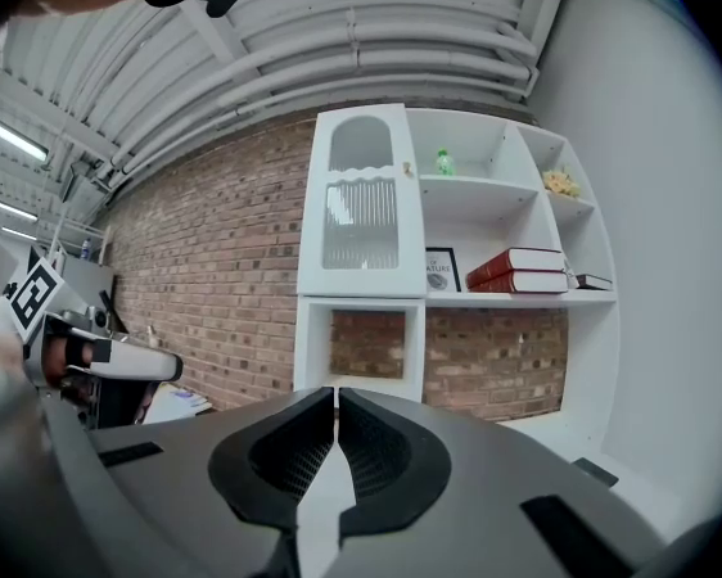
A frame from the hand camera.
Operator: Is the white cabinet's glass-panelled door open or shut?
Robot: The glass-panelled door is shut.
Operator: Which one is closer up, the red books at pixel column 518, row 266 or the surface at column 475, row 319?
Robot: red books at pixel column 518, row 266
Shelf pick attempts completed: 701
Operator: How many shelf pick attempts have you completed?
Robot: 701 attempts
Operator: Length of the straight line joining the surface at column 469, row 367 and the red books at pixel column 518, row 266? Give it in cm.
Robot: 43.5
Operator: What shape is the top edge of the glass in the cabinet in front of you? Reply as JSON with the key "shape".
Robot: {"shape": "arched"}
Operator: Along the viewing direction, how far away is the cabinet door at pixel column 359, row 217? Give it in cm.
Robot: 46.4
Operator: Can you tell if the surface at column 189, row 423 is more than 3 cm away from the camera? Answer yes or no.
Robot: yes
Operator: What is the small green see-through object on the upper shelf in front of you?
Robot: A green bottle
